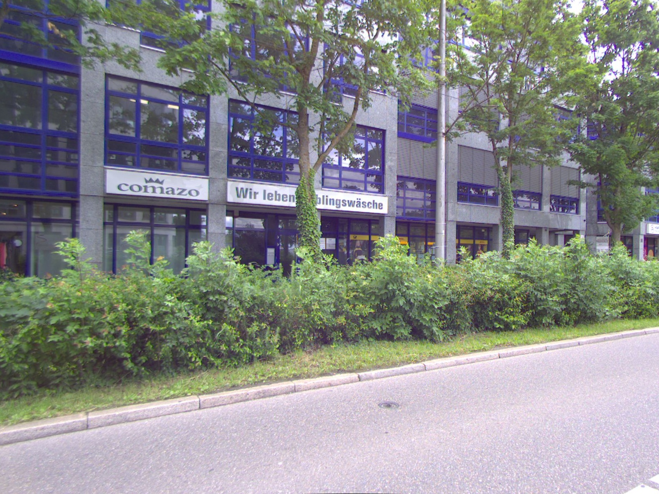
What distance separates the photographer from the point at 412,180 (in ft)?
64.0

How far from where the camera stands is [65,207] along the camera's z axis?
15302 millimetres

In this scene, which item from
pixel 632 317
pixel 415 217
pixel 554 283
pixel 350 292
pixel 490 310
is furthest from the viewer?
pixel 415 217

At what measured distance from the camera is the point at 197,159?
14.5 m

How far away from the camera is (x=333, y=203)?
16543 millimetres

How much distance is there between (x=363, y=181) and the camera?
17.6 meters

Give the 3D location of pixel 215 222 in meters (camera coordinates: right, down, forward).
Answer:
(-4.00, -0.82, 14.64)

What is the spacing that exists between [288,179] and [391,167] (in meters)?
4.87

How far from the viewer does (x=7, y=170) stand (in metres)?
12.5

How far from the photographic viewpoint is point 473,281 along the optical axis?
23.3ft

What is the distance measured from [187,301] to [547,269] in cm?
657

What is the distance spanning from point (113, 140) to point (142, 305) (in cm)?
1068

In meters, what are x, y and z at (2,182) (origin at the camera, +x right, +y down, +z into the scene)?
(-9.52, -1.81, 12.50)

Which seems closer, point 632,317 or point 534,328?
point 534,328

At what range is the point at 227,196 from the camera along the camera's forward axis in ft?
48.0

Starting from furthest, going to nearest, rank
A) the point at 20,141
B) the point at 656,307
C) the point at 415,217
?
the point at 415,217
the point at 20,141
the point at 656,307

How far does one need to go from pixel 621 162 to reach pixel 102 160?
23481 mm

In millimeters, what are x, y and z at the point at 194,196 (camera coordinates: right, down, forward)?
(-4588, -1651, 14168)

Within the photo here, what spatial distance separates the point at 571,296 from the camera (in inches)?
319

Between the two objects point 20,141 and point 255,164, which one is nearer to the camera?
point 20,141

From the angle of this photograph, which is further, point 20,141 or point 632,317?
point 20,141

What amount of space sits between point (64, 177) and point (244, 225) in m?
6.59

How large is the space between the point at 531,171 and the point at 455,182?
593 centimetres
